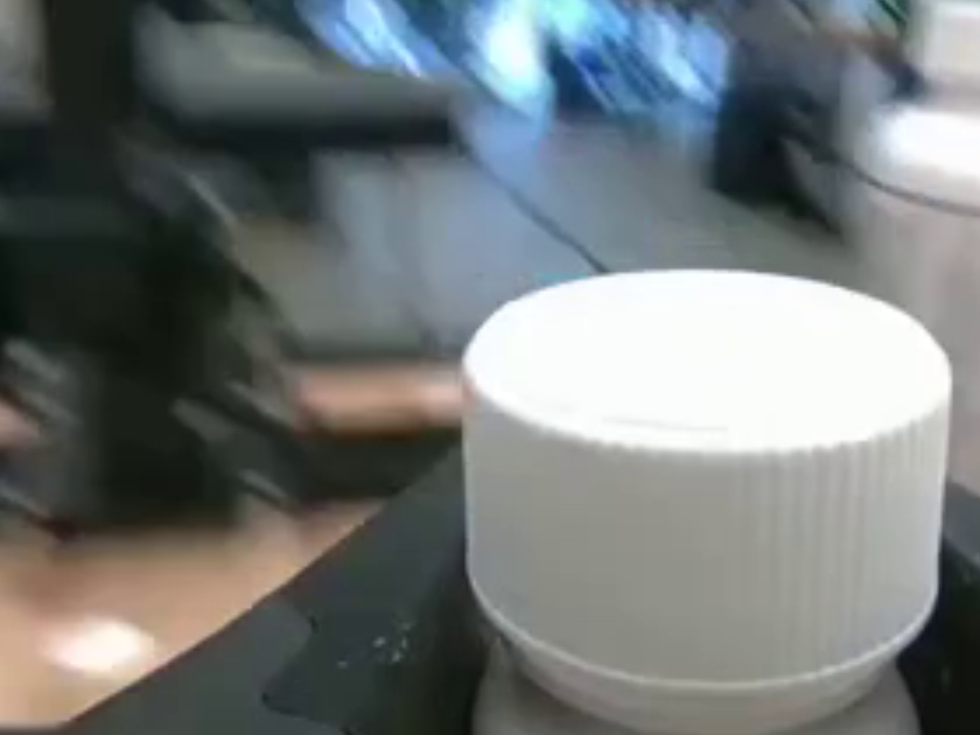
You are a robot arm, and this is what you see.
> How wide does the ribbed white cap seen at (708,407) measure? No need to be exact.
Approx. 3 centimetres.
